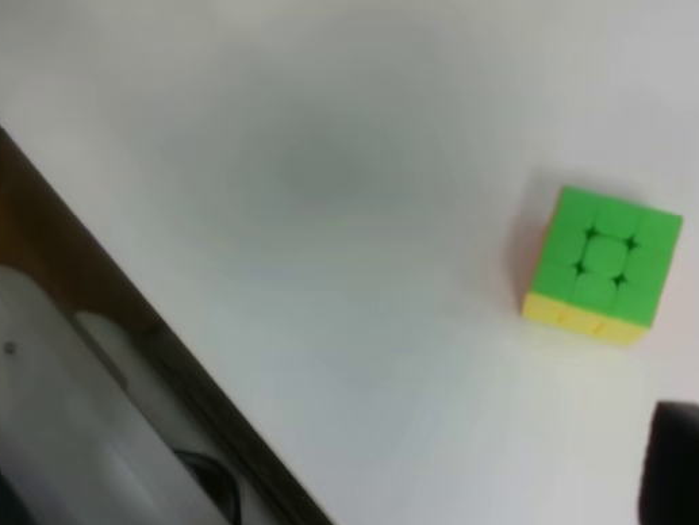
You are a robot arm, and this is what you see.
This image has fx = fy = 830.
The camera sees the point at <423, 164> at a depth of 44.2 cm.
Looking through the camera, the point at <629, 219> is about 36.3 cm away.
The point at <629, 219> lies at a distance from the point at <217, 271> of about 20.7 cm.
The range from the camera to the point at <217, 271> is 43.8 cm.
